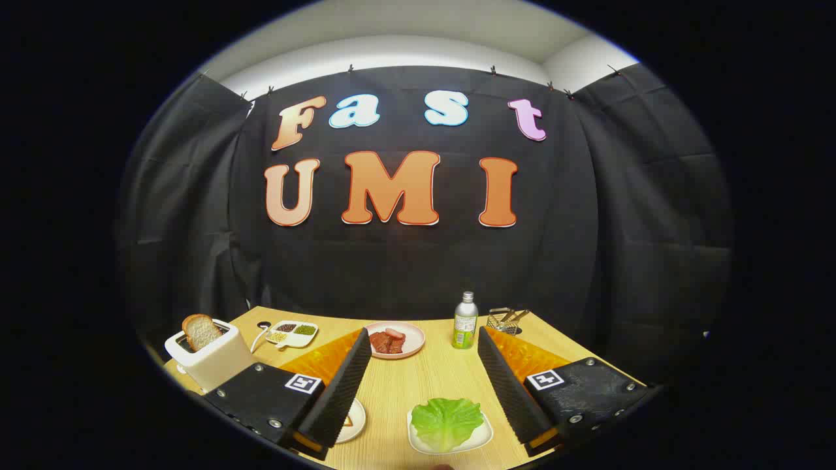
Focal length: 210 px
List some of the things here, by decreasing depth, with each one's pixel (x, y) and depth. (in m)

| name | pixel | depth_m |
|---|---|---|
| orange letter | [497, 213] | 0.789 |
| orange letter | [274, 175] | 0.774 |
| orange letter | [413, 179] | 0.762 |
| orange letter | [302, 114] | 0.738 |
| blue letter | [448, 108] | 0.738 |
| blue letter | [359, 110] | 0.734 |
| white round plate | [415, 339] | 0.583 |
| red meat slice | [381, 342] | 0.524 |
| metal wire basket | [505, 320] | 0.518 |
| green labeled bottle | [466, 312] | 0.508 |
| white divided tray | [291, 339] | 0.481 |

